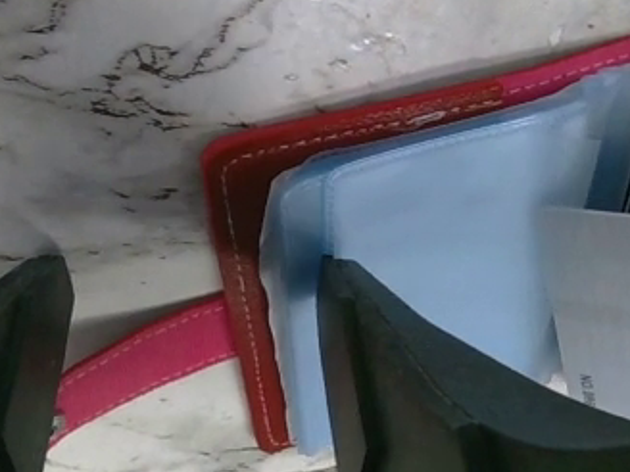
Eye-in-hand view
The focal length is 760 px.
How far from the camera would you say the point at column 404, row 177 is, in centimetres? about 14.3 cm
How far is it from the point at column 575, row 430 over to the point at column 0, row 70, in centimetres? about 9.7 cm
For my depth test, please say which of the point at column 31, row 215 and the point at column 575, row 430 is the farther object. the point at column 31, row 215
The point at column 35, row 465: more than 5.2 cm from the lens or not? Write 1 for yes and 0 for no. 1
Work out how far the point at column 367, row 52 is from the camera's viewpoint. [centimetres] about 13.5 cm
the depth at the point at column 0, row 70, in centimetres? about 11.5 cm
Give me the depth of the point at column 79, row 121. [centimetres] about 12.6 cm
Can you measure the point at column 79, row 121 to the point at column 31, row 215, in centimetres? about 2.3 cm
